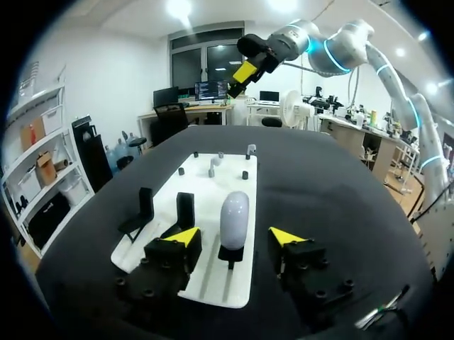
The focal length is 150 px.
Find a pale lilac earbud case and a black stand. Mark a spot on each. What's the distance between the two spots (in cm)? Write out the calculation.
Pale lilac earbud case: pixel (234, 217), depth: about 11.2 cm
Black stand: pixel (230, 253), depth: about 11.2 cm
Offset in the image plane: about 3.4 cm
Depth offset = 11.2 - 11.2 = 0.0 cm
Straight-line distance = sqrt(offset in the image plane^2 + depth offset^2) = sqrt(3.4^2 + 0.0^2) = 3.4 cm
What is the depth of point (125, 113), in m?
1.908
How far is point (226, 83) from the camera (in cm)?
217.2
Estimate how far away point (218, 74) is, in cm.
251.7
